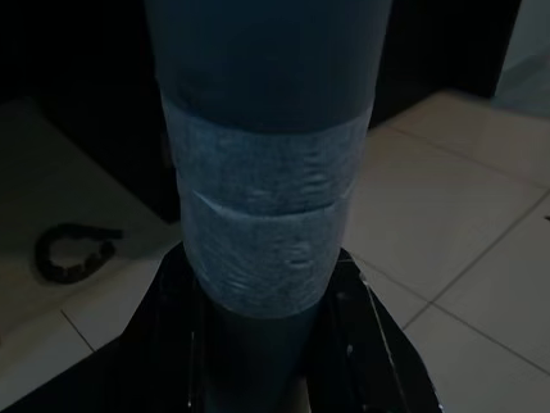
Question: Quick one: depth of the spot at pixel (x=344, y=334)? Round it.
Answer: Around 0.08 m.

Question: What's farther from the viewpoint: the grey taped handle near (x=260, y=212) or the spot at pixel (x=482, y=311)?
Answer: The spot at pixel (x=482, y=311) is more distant.

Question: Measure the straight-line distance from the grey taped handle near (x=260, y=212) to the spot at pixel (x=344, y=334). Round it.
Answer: ~0.03 m

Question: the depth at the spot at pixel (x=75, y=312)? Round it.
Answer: Approximately 1.06 m.

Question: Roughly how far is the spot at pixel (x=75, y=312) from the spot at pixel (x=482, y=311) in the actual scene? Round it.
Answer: I'd say 0.83 m.

